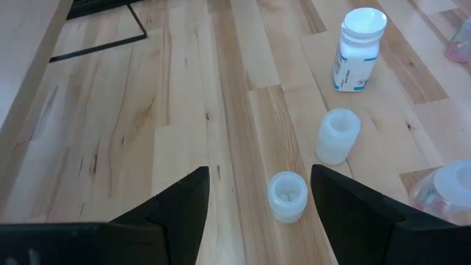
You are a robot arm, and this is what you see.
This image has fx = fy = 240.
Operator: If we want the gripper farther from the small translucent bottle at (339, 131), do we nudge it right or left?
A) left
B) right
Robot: A
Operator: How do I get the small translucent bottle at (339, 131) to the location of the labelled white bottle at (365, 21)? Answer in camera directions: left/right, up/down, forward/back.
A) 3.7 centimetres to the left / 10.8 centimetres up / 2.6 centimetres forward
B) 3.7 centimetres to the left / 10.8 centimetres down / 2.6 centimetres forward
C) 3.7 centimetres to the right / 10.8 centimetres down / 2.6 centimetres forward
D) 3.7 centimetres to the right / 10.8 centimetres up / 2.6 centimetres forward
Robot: D
